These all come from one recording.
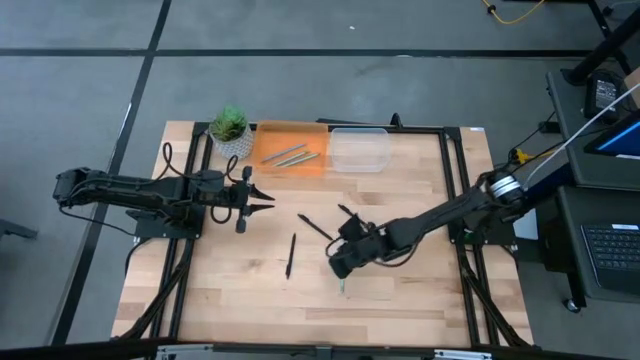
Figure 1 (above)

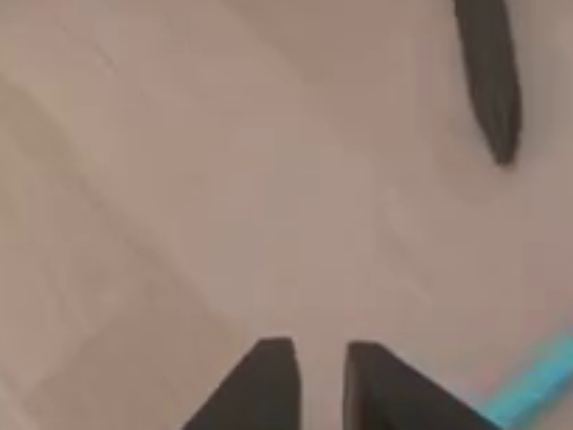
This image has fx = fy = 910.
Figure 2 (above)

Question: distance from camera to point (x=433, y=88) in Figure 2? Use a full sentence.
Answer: As far as I can tell, point (x=433, y=88) in Figure 2 is 190 millimeters from the camera.

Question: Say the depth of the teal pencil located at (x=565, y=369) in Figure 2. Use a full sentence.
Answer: The camera's distance to the teal pencil located at (x=565, y=369) in Figure 2 comes out to 172 millimeters.

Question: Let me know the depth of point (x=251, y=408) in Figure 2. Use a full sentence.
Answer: Point (x=251, y=408) in Figure 2 lies at roughly 80 millimeters from the camera.

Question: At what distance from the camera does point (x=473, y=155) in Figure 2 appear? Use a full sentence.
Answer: In camera coordinates, point (x=473, y=155) in Figure 2 has a depth of 185 millimeters.

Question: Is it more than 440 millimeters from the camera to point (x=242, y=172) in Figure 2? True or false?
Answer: False.

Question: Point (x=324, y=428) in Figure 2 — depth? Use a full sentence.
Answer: Point (x=324, y=428) in Figure 2 has a depth from the camera of 184 millimeters.

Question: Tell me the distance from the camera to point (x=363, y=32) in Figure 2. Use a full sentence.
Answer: Point (x=363, y=32) in Figure 2 is at a depth of 196 millimeters.

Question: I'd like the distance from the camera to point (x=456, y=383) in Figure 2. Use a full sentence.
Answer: Looking through the camera, point (x=456, y=383) in Figure 2 is about 87 millimeters away.

